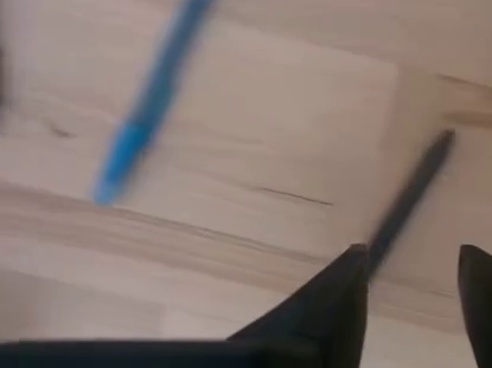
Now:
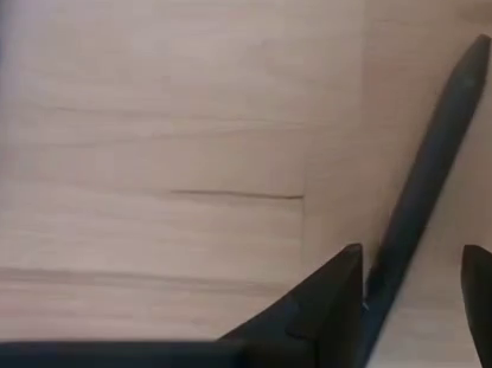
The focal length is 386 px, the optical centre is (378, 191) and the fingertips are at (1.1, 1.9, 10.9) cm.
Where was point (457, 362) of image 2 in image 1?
[431, 328]
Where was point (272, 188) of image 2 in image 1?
[315, 196]
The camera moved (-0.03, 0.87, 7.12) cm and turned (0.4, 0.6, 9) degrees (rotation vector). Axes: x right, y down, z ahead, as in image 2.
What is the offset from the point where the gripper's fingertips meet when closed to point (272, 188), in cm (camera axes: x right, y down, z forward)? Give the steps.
Same point in image 1: (315, 196)
Lens distortion: small
Corrected for the turn = (315, 196) rotated by (-0.4, -0.6, -9) degrees = (313, 209)
Shift in x = 313 - 272 = 41 px
Pixels from centre = 313 - 378 = -65 px
Depth = (focal length × move right - pixels from centre × move ahead) / shift = (386 × (-0.03) - (-65) × 7.12) / 41 = (-11.58 - (-462.8)) / 41 = 451.22 / 41 = 11.0 cm
Right of the camera = (x - centre x) × depth / focal length = (272 - 378) × 11.0 / 386 = -3.0 cm
Down from the camera = (y - centre y) × depth / focal length = (188 - 191) × 11.0 / 386 = -0.1 cm
Offset = (right, down, depth) - fingertips = (-3.0, -0.1, 11.0) - (1.1, 1.9, 10.9) = (-4.1, -2.0, 0.1) cm
Between the fingers? maybe
